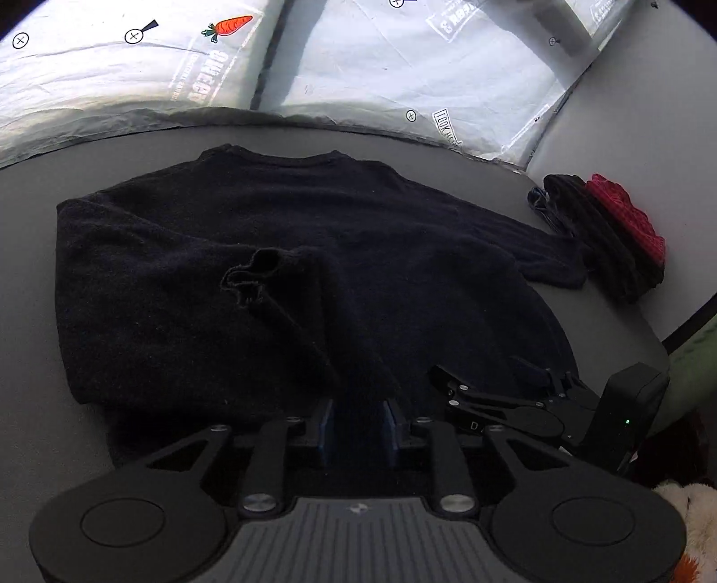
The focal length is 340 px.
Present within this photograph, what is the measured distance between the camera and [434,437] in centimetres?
9.1

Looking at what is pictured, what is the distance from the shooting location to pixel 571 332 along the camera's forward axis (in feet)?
1.48

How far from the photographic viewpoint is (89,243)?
207mm

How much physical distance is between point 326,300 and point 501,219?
1.481ft

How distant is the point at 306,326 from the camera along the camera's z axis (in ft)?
0.82

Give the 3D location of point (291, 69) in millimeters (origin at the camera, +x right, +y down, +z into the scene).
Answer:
(-102, -397, 402)

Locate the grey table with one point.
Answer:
[26,314]

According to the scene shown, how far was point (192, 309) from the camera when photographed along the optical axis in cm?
22.4

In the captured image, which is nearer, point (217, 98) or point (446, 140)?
point (217, 98)

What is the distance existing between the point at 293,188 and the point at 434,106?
18.71 inches

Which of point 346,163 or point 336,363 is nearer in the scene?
point 336,363

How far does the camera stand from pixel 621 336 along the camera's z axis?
54.8 centimetres

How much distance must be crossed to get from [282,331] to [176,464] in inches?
6.55

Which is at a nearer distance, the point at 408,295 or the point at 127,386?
the point at 127,386

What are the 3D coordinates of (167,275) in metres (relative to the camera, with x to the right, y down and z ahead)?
(-0.142, -0.038, 0.222)

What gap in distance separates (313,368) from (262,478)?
0.17 metres

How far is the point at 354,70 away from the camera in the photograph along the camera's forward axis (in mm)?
452

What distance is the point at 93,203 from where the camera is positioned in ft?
0.77
